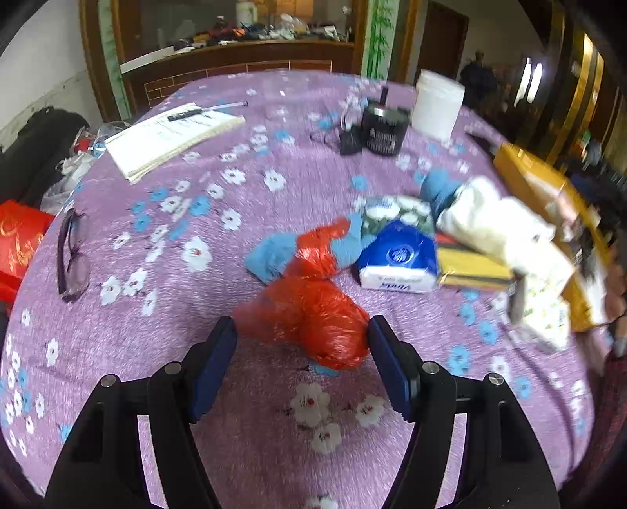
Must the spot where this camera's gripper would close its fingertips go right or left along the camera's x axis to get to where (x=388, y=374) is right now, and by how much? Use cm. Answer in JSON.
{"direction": "right", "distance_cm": 3.5}

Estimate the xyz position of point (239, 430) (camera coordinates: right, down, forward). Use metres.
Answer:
(-0.034, 0.096, 0.105)

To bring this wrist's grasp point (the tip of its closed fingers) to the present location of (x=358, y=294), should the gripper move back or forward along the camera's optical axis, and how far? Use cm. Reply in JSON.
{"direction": "forward", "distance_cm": 2.9}

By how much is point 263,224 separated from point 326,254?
73 mm

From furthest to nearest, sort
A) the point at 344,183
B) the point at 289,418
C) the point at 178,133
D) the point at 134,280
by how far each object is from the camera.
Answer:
the point at 178,133 > the point at 344,183 > the point at 134,280 > the point at 289,418

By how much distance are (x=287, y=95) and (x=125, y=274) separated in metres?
0.417

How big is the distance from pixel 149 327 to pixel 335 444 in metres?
0.138

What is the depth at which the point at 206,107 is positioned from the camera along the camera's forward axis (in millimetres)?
360

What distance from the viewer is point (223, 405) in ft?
0.370

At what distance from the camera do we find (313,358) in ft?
0.369

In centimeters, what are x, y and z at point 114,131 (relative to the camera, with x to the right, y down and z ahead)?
(-81.4, -54.8, 71.4)

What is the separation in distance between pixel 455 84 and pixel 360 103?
19.2 cm

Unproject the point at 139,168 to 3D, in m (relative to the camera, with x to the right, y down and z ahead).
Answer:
(-0.198, -0.109, 0.235)

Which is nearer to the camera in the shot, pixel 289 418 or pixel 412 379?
pixel 412 379

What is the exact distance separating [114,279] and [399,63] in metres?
1.436

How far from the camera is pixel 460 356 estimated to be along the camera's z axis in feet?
0.428

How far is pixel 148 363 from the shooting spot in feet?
0.400

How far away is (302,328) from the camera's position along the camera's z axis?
115 mm

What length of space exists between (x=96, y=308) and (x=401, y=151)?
37.3cm

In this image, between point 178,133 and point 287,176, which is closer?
point 287,176

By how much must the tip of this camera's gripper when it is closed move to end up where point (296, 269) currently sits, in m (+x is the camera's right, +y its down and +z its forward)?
(-0.002, -0.027, 0.009)

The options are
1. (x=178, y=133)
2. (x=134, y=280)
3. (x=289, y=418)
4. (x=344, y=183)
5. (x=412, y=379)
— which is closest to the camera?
(x=412, y=379)

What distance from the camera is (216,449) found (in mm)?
96

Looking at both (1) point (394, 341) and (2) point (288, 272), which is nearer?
(1) point (394, 341)

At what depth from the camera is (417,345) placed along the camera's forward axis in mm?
137

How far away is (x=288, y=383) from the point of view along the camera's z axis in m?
0.124

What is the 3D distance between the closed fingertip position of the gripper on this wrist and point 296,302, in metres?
0.016
